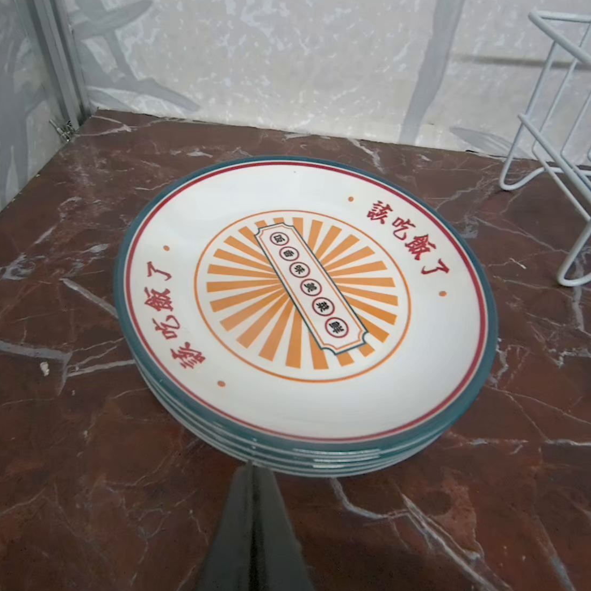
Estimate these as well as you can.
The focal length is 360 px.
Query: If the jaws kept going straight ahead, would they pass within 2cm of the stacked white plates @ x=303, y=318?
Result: Nope.
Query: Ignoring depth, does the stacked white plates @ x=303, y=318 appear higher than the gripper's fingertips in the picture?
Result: Yep.
